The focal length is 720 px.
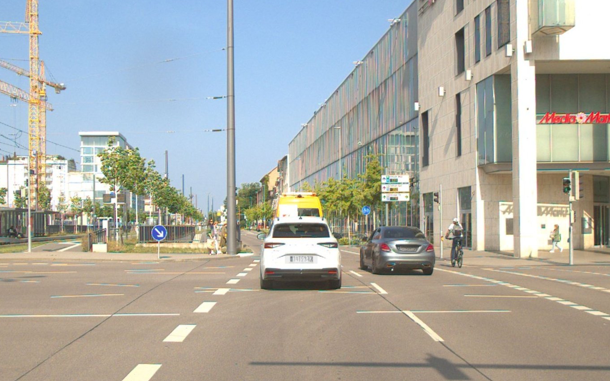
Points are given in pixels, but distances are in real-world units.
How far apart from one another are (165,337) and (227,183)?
26.0 meters

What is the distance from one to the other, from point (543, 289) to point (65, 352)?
11.1 m

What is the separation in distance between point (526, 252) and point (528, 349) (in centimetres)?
2797

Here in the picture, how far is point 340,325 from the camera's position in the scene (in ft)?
34.9

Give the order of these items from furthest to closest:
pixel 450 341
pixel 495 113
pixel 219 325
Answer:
pixel 495 113
pixel 219 325
pixel 450 341

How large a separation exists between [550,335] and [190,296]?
7213 millimetres

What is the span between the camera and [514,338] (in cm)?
957

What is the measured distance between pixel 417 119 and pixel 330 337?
4474cm

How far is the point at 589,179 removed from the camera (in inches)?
1694

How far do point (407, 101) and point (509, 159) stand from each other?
19022mm

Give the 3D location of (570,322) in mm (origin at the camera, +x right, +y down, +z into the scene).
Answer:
(3980, 1900, 10933)

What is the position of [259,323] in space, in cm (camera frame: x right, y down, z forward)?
(-67, 189, 1066)

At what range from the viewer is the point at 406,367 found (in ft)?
24.5

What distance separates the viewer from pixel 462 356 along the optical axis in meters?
8.20

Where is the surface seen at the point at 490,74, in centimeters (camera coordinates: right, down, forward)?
(990, -591, 3918)

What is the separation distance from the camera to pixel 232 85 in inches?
1399

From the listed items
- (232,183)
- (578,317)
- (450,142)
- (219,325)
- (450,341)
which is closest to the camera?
(450,341)

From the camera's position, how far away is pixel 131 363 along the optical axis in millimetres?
7499

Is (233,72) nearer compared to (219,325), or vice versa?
(219,325)

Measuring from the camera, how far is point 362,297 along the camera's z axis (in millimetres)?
14057

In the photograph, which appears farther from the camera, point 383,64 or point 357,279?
point 383,64

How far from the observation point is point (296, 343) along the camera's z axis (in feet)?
29.3

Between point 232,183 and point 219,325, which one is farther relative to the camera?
point 232,183
